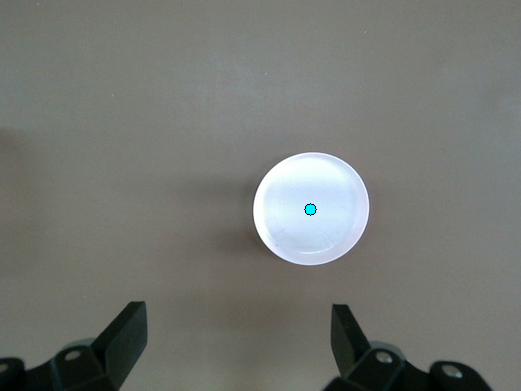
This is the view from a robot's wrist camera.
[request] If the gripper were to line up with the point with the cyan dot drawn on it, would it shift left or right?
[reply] Right.
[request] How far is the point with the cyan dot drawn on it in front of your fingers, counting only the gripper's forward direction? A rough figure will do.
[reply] 36 cm.
